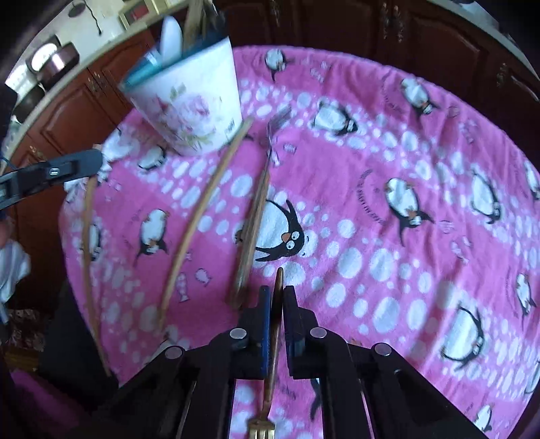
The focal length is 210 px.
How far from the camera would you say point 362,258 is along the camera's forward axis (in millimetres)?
138

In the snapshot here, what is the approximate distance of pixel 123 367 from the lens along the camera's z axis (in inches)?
5.00

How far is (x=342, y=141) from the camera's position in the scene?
7.16 inches

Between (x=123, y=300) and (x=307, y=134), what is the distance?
246 millimetres

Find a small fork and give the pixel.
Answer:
(274,338)

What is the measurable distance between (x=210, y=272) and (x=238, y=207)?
2.28 inches

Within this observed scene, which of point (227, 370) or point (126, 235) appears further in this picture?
point (126, 235)

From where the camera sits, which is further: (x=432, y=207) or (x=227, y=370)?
(x=432, y=207)

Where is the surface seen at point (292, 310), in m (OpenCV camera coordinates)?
(0.009, 0.034, 0.095)

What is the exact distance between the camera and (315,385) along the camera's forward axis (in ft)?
0.357

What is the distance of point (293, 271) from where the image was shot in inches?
5.66

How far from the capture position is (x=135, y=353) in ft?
0.432

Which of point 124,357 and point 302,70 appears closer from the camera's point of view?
point 124,357

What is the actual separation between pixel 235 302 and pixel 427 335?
5.60 inches

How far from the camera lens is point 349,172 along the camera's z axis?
168 millimetres

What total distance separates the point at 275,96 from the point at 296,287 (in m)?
0.234

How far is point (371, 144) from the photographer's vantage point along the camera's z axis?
0.175m

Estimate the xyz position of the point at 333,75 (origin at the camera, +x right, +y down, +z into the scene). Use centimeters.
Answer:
(7.5, -19.9, 18.6)
